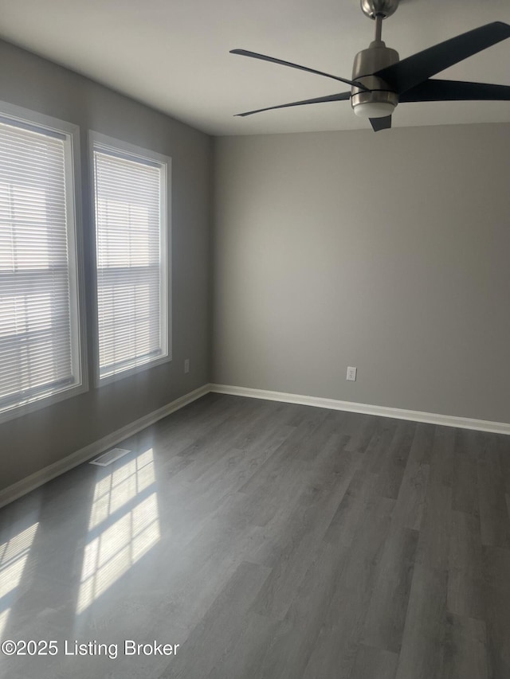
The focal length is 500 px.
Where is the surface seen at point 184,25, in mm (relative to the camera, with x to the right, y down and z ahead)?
(-329, -1466, 2344)

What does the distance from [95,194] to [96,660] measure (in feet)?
8.69

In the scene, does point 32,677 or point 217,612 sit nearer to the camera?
point 32,677

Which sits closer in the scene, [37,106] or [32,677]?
[32,677]

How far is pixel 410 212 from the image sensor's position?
4203mm

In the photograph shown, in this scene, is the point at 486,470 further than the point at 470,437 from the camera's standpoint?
No

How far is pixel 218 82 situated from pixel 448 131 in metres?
1.98

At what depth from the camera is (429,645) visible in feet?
6.21

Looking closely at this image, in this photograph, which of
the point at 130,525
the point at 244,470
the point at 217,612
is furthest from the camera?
the point at 244,470

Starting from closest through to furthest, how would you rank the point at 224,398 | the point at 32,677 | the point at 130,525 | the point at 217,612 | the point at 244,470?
the point at 32,677 → the point at 217,612 → the point at 130,525 → the point at 244,470 → the point at 224,398

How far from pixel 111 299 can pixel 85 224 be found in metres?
0.58

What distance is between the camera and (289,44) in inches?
100

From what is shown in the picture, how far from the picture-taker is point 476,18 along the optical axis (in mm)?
2201

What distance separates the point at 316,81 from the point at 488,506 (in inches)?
108

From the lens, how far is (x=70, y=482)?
307 cm

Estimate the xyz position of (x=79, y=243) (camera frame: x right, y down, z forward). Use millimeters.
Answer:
(-1118, -608, 3193)

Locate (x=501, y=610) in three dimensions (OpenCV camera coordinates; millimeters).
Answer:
(1029, 1131, 2096)

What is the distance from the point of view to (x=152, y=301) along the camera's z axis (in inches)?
162

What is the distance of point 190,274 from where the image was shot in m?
4.62

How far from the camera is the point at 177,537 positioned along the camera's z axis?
99.3 inches

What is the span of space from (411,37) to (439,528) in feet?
8.15

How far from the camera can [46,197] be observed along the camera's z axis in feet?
9.71

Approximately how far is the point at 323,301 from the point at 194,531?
2.58 m
